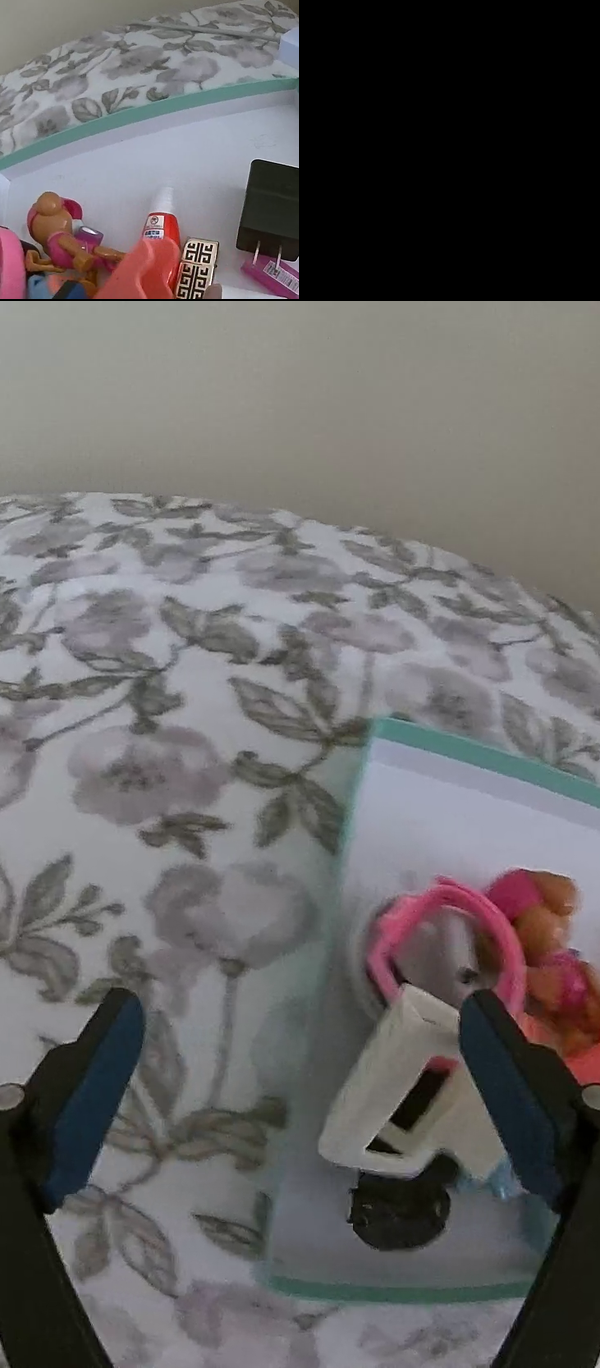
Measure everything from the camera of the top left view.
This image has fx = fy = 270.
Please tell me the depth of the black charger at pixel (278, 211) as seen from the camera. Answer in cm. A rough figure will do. It's about 13 cm away.
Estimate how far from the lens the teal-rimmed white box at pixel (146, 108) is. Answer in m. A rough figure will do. Roughly 0.22 m from the viewpoint.
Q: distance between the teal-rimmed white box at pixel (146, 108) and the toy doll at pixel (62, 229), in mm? I'd say 112 mm.
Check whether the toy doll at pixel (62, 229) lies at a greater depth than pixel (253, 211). Yes.
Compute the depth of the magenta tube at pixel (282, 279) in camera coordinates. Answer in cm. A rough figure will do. Maybe 13 cm.
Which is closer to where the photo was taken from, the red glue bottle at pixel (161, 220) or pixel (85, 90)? The nearer one is the red glue bottle at pixel (161, 220).
